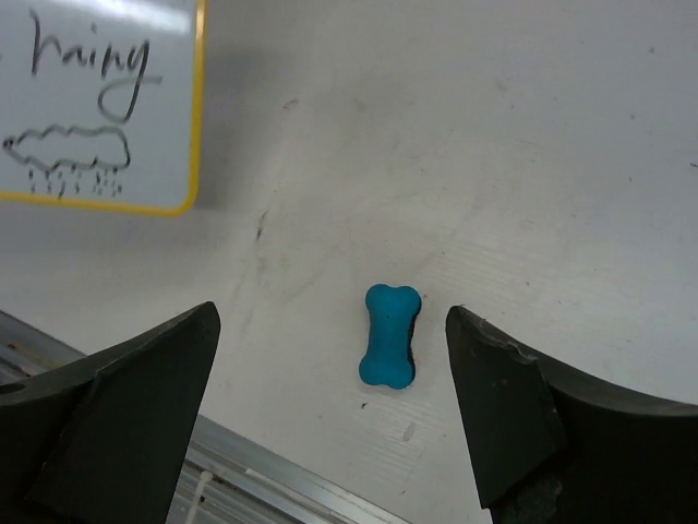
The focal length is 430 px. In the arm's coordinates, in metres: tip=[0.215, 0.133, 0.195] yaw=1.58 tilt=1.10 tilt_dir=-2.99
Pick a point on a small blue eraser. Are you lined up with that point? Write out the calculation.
Small blue eraser: at (386, 365)
Spot straight below the gripper: (400, 335)
Error right in the picture ≈ -0.010 m
Error up in the picture ≈ -0.020 m
Picture right, in the arm's axes = (cos(yaw), sin(yaw)) = (cos(1.58), sin(1.58)) = (-0.009, 1.000)
Picture up, in the arm's axes = (-sin(yaw), cos(yaw)) = (-1.000, -0.009)
Move = error right · picture right + error up · picture up = -0.010 · (-0.009, 1.000) + (-0.020) · (-1.000, -0.009) = (0.020, -0.010) m
Target = tip + move = (0.215, 0.133) + (0.020, -0.010) = (0.235, 0.123) m
Length of the move = √(0.020² + (-0.010)²) = 0.022 m
Lined up (within 0.02 m)? 0.022 ≥ 0.02, so no
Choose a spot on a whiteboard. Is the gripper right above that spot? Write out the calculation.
Whiteboard: at (103, 75)
Spot straight below the gripper: (400, 335)
Error right in the picture ≈ -0.163 m
Error up in the picture ≈ 0.153 m
Picture right, in the arm's axes = (cos(yaw), sin(yaw)) = (cos(1.58), sin(1.58)) = (-0.009, 1.000)
Picture up, in the arm's axes = (-sin(yaw), cos(yaw)) = (-1.000, -0.009)
Move = error right · picture right + error up · picture up = -0.163 · (-0.009, 1.000) + 0.153 · (-1.000, -0.009) = (-0.152, -0.164) m
Target = tip + move = (0.215, 0.133) + (-0.152, -0.164) = (0.063, -0.031) m
Length of the move = √((-0.152)² + (-0.164)²) = 0.224 m
Lined up (within 0.02 m)? 0.224 ≥ 0.02, so no
